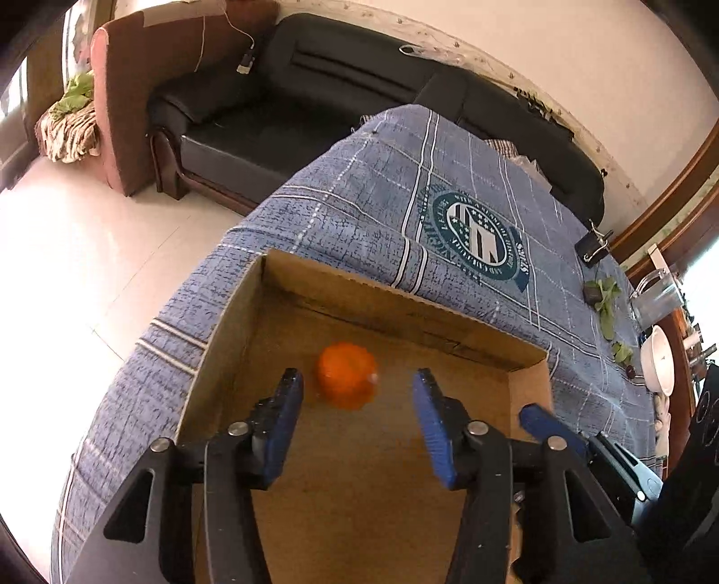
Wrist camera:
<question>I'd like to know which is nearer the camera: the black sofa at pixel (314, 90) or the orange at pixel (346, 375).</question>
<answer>the orange</answer>
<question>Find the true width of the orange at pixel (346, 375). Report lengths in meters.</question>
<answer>0.028 m</answer>
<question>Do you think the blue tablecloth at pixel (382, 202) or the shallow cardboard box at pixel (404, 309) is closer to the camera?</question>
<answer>the shallow cardboard box</answer>
